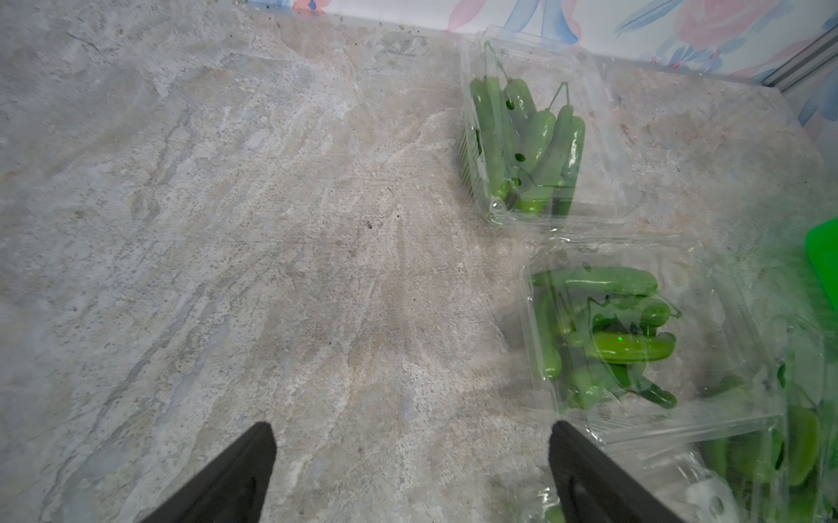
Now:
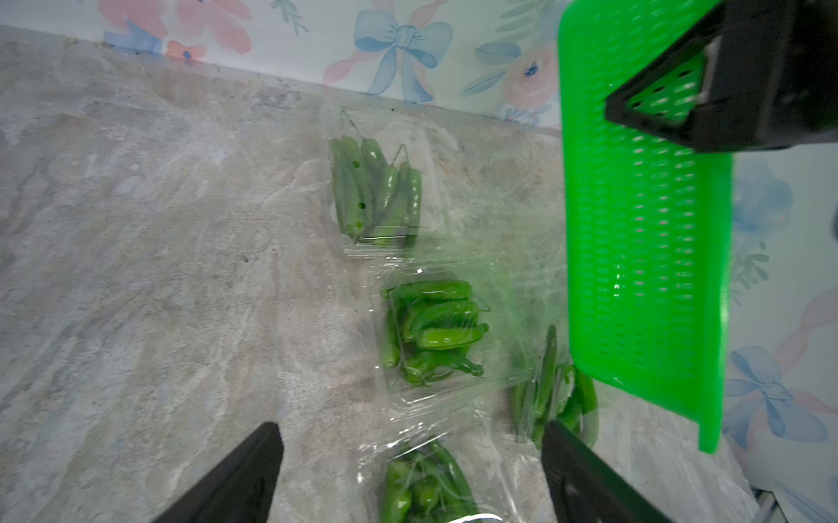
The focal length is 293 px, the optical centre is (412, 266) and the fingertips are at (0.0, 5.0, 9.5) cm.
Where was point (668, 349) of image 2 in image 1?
out of view
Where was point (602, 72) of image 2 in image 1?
out of view
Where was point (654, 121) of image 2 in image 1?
out of view
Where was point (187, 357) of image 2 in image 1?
[310, 332]
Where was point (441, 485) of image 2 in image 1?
out of view
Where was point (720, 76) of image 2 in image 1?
out of view
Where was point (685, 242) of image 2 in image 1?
out of view
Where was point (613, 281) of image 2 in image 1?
out of view
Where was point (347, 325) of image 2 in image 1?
[481, 314]
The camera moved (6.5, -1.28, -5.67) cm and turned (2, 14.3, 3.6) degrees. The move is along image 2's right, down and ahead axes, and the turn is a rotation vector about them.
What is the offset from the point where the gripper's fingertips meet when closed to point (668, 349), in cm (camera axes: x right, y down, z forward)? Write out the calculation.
In image 1: out of view, so can't triangulate
Depth ≈ 20.8 cm
Right of the camera ≈ 18.2 cm
Down from the camera ≈ 5.6 cm
Offset = (right, down, depth) - fingertips = (18.2, 5.6, 20.8) - (0.0, 5.0, 9.5) = (18.2, 0.6, 11.3) cm
Between the fingers? no
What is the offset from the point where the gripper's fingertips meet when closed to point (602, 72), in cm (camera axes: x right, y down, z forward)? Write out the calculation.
In image 1: out of view, so can't triangulate
Depth ≈ 21.7 cm
Right of the camera ≈ 14.1 cm
Down from the camera ≈ -13.5 cm
Offset = (right, down, depth) - fingertips = (14.1, -13.5, 21.7) - (0.0, 5.0, 9.5) = (14.1, -18.5, 12.2) cm
Between the fingers? no
